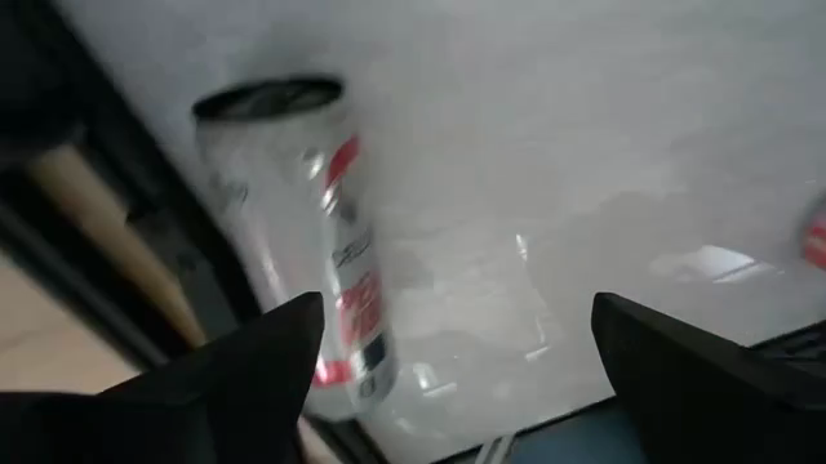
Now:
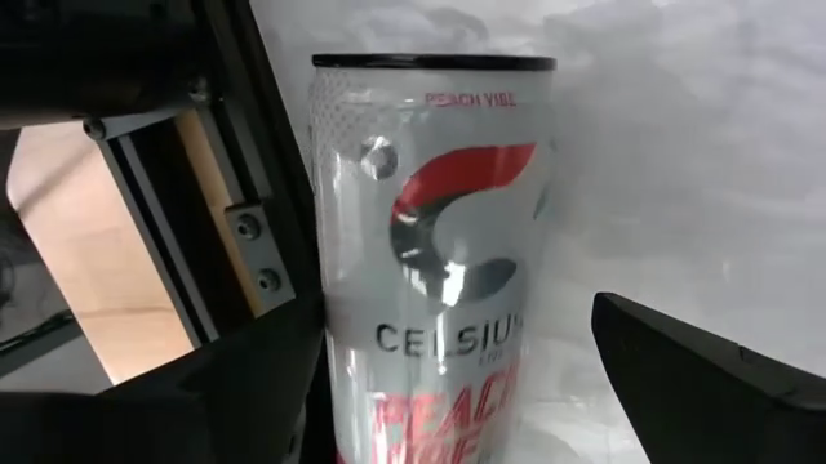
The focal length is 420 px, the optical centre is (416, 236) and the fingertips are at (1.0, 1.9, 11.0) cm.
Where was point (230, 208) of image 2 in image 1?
[132, 219]
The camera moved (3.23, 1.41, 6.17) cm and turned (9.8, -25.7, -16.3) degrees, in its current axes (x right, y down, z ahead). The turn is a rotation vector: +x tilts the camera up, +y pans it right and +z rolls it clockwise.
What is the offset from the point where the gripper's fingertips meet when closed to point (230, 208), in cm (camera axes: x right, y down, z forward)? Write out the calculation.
Same point in image 1: (132, 219)
Lens distortion: small
Corrected for the turn = (132, 219) rotated by (-9.8, 25.7, 16.3) degrees = (357, 246)
Disparity in x = 357 - 230 = 127 px
Pixels from centre = 357 - 416 = -59 px
Depth = (focal length × move right - pixels from centre × move ahead) / disparity = (420 × 3.23 - (-59) × 6.17) / 127 = (1356.6 - (-364.03)) / 127 = 1720.63 / 127 = 13.5 cm
Right of the camera = (x - centre x) × depth / focal length = (230 - 416) × 13.5 / 420 = -6.0 cm
Down from the camera = (y - centre y) × depth / focal length = (208 - 236) × 13.5 / 420 = -0.9 cm
From the fingertips = (right, down, depth) - fingertips = (-6.0, -0.9, 13.5) - (1.0, 1.9, 11.0) = (-7.0, -2.8, 2.5) cm
Between the fingers? no
